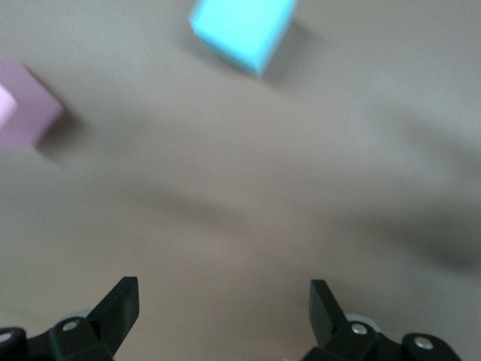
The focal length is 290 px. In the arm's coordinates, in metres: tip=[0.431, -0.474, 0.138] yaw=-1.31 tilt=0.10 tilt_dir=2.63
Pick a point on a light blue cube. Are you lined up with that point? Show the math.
Light blue cube: at (244, 30)
Going straight down, the gripper lands at: (243, 220)
Error right in the picture ≈ 0.010 m
Error up in the picture ≈ 0.164 m
Picture right, in the arm's axes = (cos(yaw), sin(yaw)) = (cos(-1.31), sin(-1.31)) = (0.258, -0.966)
Picture up, in the arm's axes = (-sin(yaw), cos(yaw)) = (0.966, 0.258)
Move = error right * picture right + error up * picture up = 0.010 * (0.258, -0.966) + 0.164 * (0.966, 0.258) = (0.161, 0.033) m
Target = tip + move = (0.431, -0.474) + (0.161, 0.033) = (0.592, -0.441) m
Distance to move = sqrt(0.161^2 + 0.033^2) = 0.164 m
Lined up (within 0.02 m)? 0.164 >= 0.02, so no
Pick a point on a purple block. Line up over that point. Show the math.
Purple block: at (31, 109)
Going straight down, the gripper lands at: (243, 220)
Error right in the picture ≈ -0.194 m
Error up in the picture ≈ 0.116 m
Picture right, in the arm's axes = (cos(yaw), sin(yaw)) = (cos(-1.31), sin(-1.31)) = (0.258, -0.966)
Picture up, in the arm's axes = (-sin(yaw), cos(yaw)) = (0.966, 0.258)
Move = error right * picture right + error up * picture up = -0.194 * (0.258, -0.966) + 0.116 * (0.966, 0.258) = (0.062, 0.217) m
Target = tip + move = (0.431, -0.474) + (0.062, 0.217) = (0.493, -0.257) m
Distance to move = sqrt(0.062^2 + 0.217^2) = 0.226 m
Lined up to begin with (within 0.02 m)? 0.226 >= 0.02, so no
